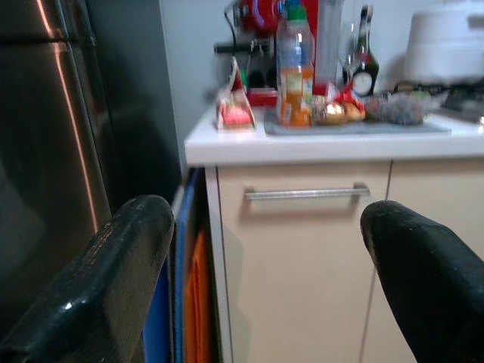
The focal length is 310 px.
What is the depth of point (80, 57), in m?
0.444
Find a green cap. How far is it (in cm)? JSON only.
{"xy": [296, 13], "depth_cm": 47.8}
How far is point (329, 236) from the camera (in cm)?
57.6
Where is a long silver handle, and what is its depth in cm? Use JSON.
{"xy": [360, 189], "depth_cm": 52.6}
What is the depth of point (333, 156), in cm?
50.0
